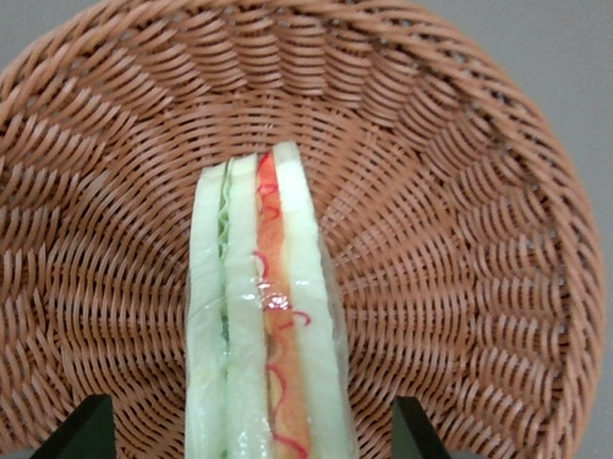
<question>does pixel x=392, y=356 sit further than 6 in away from the lens
True or false?</question>
<answer>true</answer>
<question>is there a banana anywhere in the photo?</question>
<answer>no, there isn't.</answer>
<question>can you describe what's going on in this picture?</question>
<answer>a wrapped sandwich with white bread and green and orange-red fillings is sitting in a round woven brown basket. the basket is on a plain grey surface, and two dark gripper fingers poke in at the bottom edge.</answer>
<question>Need to know the nearer one: the sandwich located at x=264, y=355 or pixel x=324, y=91. Answer in a sentence.</question>
<answer>In the comparison between the sandwich located at x=264, y=355 and pixel x=324, y=91, the closer to the camera is the sandwich located at x=264, y=355.</answer>
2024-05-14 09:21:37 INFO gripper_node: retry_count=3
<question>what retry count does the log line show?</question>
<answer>the log line shows a retry count of 3.</answer>
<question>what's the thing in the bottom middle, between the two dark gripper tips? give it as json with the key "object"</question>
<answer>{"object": "wrapped sandwich"}</answer>
